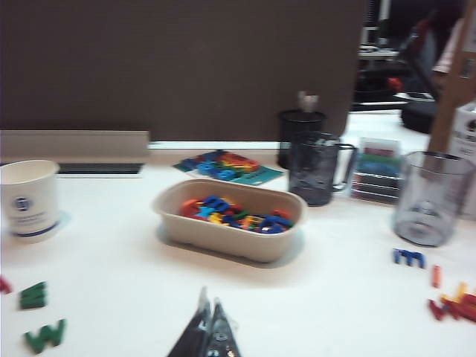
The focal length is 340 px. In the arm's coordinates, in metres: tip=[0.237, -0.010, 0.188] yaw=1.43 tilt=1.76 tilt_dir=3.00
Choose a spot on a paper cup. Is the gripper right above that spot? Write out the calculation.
Paper cup: pixel (28, 181)
Where the gripper would land: below the image
Gap right in the image ≈ -0.237 m
Gap up in the image ≈ 0.275 m
Image right, in the arm's axes = (cos(yaw), sin(yaw)) = (cos(1.43), sin(1.43)) = (0.140, 0.990)
Image up, in the arm's axes = (-sin(yaw), cos(yaw)) = (-0.990, 0.140)
Move = gap right × image right + gap up × image up = -0.237 × (0.140, 0.990) + 0.275 × (-0.990, 0.140) = (-0.305, -0.196) m
Goal = tip + move = (0.237, -0.010) + (-0.305, -0.196) = (-0.068, -0.206) m
Length of the move = √((-0.305)² + (-0.196)²) = 0.363 m
Lined up (within 0.02 m)? 0.363 ≥ 0.02, so no
